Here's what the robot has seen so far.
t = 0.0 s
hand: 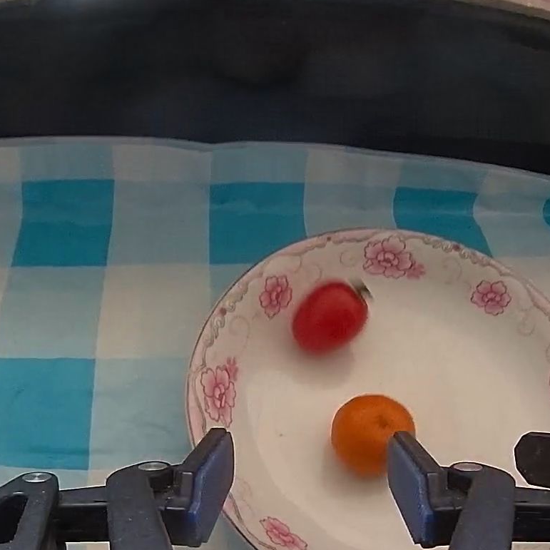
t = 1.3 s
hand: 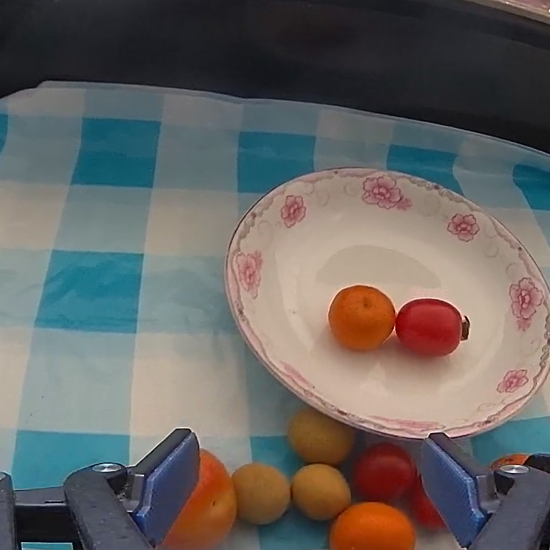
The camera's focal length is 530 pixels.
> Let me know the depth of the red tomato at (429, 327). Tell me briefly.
27.0 centimetres, roughly.
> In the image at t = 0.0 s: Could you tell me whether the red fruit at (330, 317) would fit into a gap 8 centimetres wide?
Yes.
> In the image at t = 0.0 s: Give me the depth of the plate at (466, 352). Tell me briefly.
Somewhere near 25.9 centimetres.
